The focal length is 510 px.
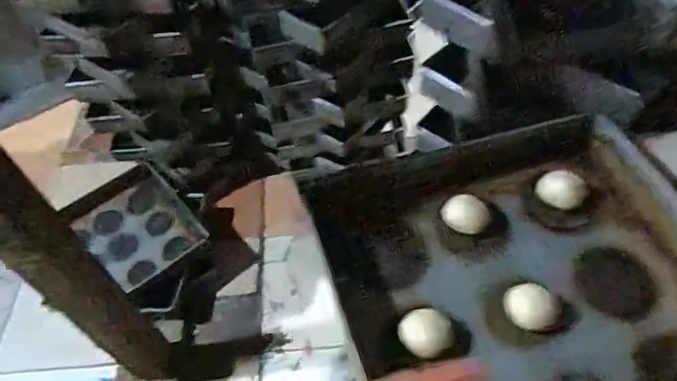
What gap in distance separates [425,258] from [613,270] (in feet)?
0.731

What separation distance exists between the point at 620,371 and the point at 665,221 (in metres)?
0.215

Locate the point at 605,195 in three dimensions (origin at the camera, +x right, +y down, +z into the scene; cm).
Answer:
(33.7, 0.7, 64.6)

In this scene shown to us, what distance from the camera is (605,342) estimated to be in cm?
53.2

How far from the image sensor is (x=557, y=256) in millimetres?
631

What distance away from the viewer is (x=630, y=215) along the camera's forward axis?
632 mm

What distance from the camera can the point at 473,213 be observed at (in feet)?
2.067

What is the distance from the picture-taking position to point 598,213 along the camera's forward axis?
0.642 m

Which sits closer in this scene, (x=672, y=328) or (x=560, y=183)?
(x=672, y=328)

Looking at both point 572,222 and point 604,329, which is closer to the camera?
point 604,329

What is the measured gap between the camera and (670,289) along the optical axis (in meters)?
0.583

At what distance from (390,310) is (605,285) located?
0.254m

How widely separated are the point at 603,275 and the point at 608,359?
0.397 ft

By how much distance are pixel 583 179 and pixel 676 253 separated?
13.4 centimetres

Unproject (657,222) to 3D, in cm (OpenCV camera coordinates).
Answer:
(38.8, 3.9, 62.2)

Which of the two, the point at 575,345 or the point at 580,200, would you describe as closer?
the point at 575,345

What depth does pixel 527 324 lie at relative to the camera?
56.4cm

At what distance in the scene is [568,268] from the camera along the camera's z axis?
2.043 ft

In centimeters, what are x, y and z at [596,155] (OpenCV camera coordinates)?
(33.8, -4.5, 66.8)

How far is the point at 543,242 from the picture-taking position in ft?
2.102

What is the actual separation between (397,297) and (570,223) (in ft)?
0.789
